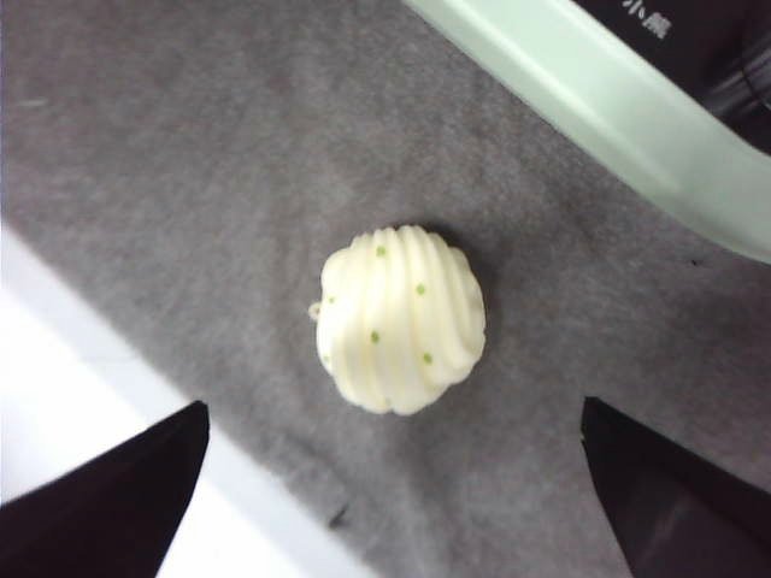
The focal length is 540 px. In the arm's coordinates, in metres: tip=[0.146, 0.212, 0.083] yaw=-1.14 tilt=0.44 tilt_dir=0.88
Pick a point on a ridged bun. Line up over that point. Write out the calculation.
Ridged bun: at (400, 318)
Going straight down, the gripper lands at: (422, 391)
Gap right in the picture ≈ -0.006 m
Gap up in the picture ≈ 0.021 m
Picture right, in the arm's axes = (cos(yaw), sin(yaw)) = (cos(-1.14), sin(-1.14)) = (0.418, -0.909)
Picture up, in the arm's axes = (-sin(yaw), cos(yaw)) = (0.909, 0.418)
Move = gap right × picture right + gap up × picture up = -0.006 × (0.418, -0.909) + 0.021 × (0.909, 0.418) = (0.017, 0.014) m
New position = tip + move = (0.146, 0.212) + (0.017, 0.014) = (0.163, 0.226) m
Length of the move = √(0.017² + 0.014²) = 0.022 m
Lined up before the move (within 0.02 m)? 0.022 ≥ 0.02, so no
